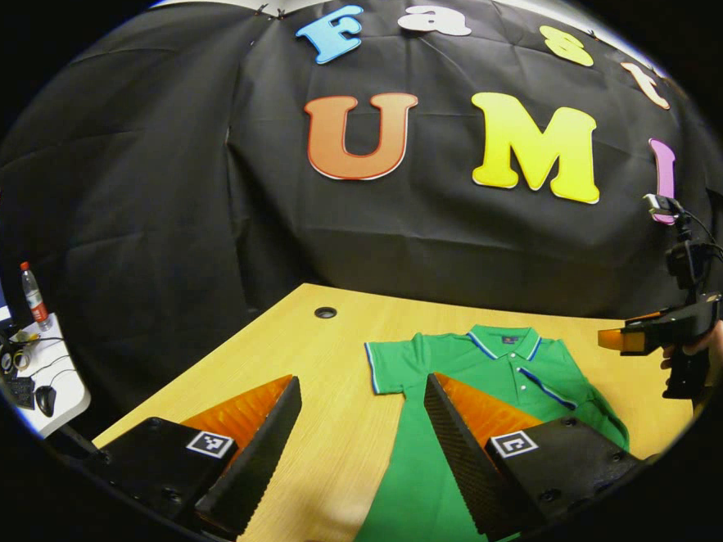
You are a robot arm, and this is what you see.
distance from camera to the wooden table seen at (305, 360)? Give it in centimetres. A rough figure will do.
42 centimetres
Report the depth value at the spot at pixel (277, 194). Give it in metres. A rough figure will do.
0.65 metres
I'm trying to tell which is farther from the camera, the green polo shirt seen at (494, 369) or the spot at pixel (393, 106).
the spot at pixel (393, 106)
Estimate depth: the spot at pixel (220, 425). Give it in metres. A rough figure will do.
0.08 metres
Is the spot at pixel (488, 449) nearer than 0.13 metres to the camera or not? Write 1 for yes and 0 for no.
1
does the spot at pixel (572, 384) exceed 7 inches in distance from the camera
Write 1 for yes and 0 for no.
1
